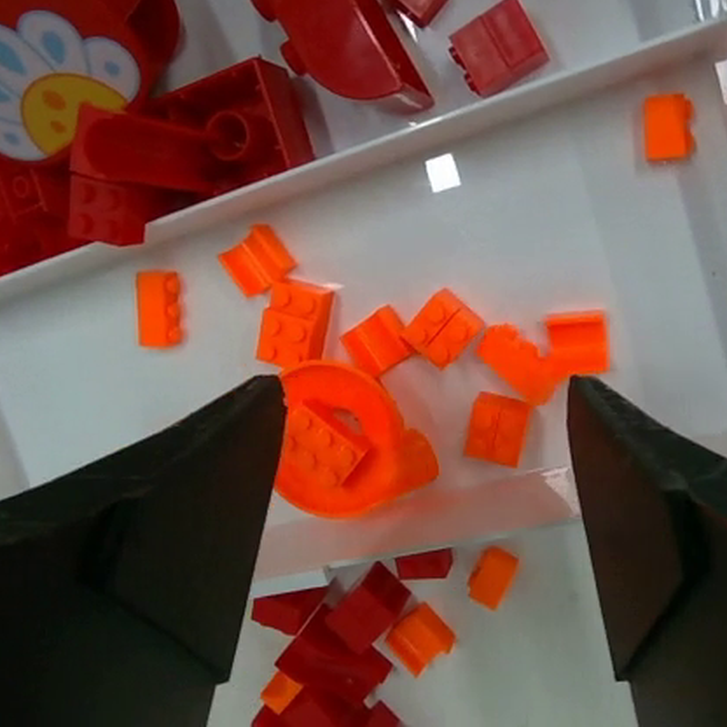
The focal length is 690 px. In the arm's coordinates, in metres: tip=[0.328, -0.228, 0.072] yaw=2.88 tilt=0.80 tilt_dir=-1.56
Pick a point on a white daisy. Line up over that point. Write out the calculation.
White daisy: pixel (32, 76)
Spot straight below the gripper: (471, 354)
Offset right in the picture ≈ -0.105 m
Offset up in the picture ≈ 0.074 m
Picture right, in the arm's axes = (cos(yaw), sin(yaw)) = (cos(2.88), sin(2.88)) = (-0.966, 0.259)
Picture up, in the arm's axes = (-sin(yaw), cos(yaw)) = (-0.259, -0.966)
Move = offset right × picture right + offset up × picture up = -0.105 × (-0.966, 0.259) + 0.074 × (-0.259, -0.966) = (0.082, -0.099) m
Goal = tip + move = (0.328, -0.228) + (0.082, -0.099) = (0.410, -0.327) m
Length of the move = √(0.082² + (-0.099)²) = 0.129 m
Lined up before the move (within 0.02 m)? 0.129 ≥ 0.02, so no
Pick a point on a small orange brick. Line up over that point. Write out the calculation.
Small orange brick: pixel (495, 437)
Spot straight below the gripper: (471, 354)
Offset right in the picture ≈ 0.007 m
Offset up in the picture ≈ -0.023 m
Picture right, in the arm's axes = (cos(yaw), sin(yaw)) = (cos(2.88), sin(2.88)) = (-0.966, 0.259)
Picture up, in the arm's axes = (-sin(yaw), cos(yaw)) = (-0.259, -0.966)
Move = offset right × picture right + offset up × picture up = 0.007 × (-0.966, 0.259) + (-0.023) × (-0.259, -0.966) = (-0.001, 0.024) m
Goal = tip + move = (0.328, -0.228) + (-0.001, 0.024) = (0.327, -0.204) m
Length of the move = √((-0.001)² + 0.024²) = 0.024 m
Lined up before the move (within 0.02 m)? 0.024 ≥ 0.02, so no
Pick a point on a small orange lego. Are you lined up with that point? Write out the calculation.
Small orange lego: pixel (156, 285)
Spot straight below the gripper: (471, 354)
Offset right in the picture ≈ -0.100 m
Offset up in the picture ≈ 0.019 m
Picture right, in the arm's axes = (cos(yaw), sin(yaw)) = (cos(2.88), sin(2.88)) = (-0.966, 0.259)
Picture up, in the arm's axes = (-sin(yaw), cos(yaw)) = (-0.259, -0.966)
Move = offset right × picture right + offset up × picture up = -0.100 × (-0.966, 0.259) + 0.019 × (-0.259, -0.966) = (0.092, -0.044) m
Goal = tip + move = (0.328, -0.228) + (0.092, -0.044) = (0.420, -0.272) m
Length of the move = √(0.092² + (-0.044)²) = 0.102 m
Lined up (within 0.02 m)? 0.102 ≥ 0.02, so no
